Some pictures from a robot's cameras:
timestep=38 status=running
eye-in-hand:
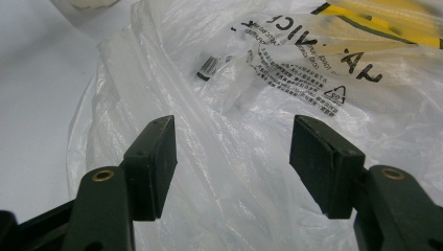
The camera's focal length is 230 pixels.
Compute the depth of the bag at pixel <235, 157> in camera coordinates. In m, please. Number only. 0.163
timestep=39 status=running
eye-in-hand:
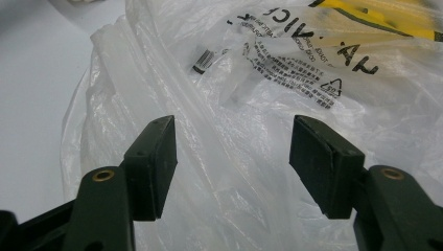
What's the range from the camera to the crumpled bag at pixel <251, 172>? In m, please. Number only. 0.153
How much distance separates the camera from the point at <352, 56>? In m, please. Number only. 0.150
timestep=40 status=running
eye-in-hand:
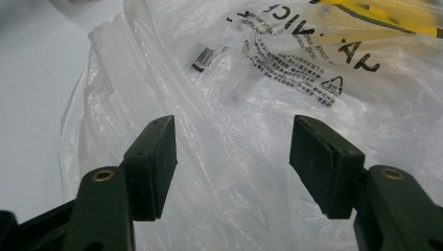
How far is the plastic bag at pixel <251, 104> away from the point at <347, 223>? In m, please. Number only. 0.099
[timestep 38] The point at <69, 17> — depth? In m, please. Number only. 0.316
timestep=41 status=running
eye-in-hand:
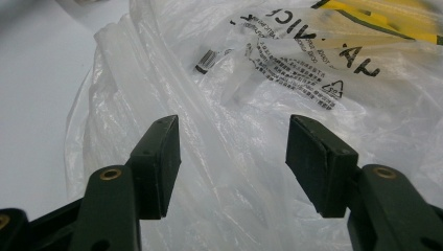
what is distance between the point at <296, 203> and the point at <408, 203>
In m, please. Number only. 0.090
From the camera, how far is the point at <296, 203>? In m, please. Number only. 0.141
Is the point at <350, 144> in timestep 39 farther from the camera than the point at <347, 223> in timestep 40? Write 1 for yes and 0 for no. 0
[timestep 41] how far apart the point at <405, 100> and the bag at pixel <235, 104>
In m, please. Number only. 0.114
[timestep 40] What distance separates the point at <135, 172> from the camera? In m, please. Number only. 0.068
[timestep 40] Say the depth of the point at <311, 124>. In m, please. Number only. 0.093
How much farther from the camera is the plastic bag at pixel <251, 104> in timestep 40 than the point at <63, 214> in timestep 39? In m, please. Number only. 0.111
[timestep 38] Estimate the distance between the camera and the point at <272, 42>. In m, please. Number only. 0.171
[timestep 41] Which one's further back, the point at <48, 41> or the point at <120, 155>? point at <48, 41>
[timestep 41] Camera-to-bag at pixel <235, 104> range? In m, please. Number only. 0.181
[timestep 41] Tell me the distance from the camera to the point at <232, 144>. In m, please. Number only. 0.165
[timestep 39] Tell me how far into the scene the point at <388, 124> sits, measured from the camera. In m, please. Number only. 0.149
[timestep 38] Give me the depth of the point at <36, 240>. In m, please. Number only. 0.061
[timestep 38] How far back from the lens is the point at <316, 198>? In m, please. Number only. 0.086
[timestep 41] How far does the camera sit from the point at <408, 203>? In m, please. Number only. 0.055
